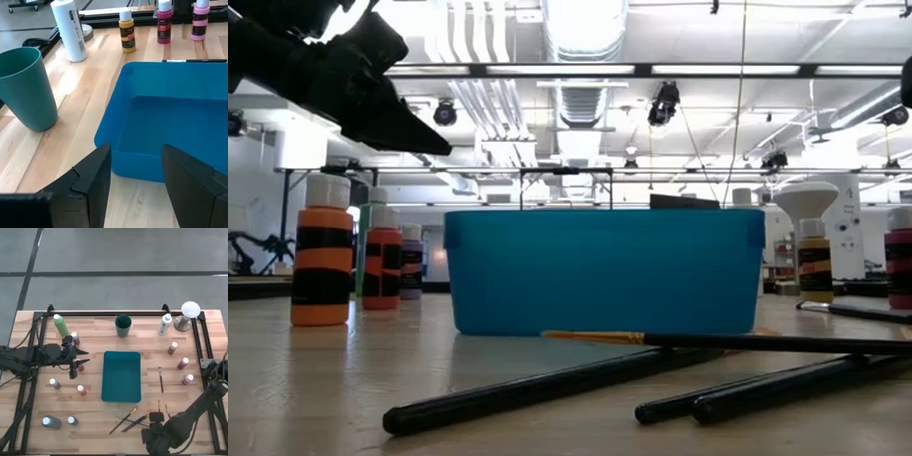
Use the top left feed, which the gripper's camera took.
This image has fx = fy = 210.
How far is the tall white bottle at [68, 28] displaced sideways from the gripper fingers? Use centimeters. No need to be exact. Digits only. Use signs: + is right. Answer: -12
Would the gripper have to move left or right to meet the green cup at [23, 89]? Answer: left
